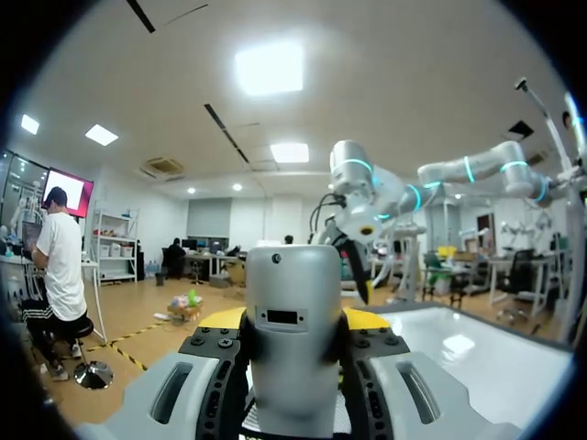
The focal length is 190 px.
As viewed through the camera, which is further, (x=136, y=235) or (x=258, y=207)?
(x=258, y=207)

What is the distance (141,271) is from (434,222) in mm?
7264

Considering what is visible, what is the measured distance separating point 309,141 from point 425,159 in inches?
87.00

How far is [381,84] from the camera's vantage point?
4.981ft

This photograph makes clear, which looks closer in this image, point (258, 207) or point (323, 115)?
point (323, 115)

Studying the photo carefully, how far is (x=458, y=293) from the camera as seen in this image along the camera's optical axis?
2712 millimetres

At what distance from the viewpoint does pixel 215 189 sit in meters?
4.72

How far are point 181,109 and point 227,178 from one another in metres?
2.35

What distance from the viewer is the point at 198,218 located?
5.22m

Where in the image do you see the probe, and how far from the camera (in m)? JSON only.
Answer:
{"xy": [293, 303], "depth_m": 0.075}

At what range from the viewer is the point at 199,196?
515.7 centimetres

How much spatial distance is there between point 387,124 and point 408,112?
1.287ft

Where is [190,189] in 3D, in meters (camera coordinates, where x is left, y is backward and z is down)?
(2.896, -4.579, -1.010)

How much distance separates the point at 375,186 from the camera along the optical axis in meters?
0.44

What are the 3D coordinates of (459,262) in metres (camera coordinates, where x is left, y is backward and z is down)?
(-3.460, -3.045, 0.767)

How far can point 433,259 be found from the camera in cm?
199.1

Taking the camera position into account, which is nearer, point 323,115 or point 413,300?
point 413,300

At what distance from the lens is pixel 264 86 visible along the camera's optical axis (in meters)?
1.59
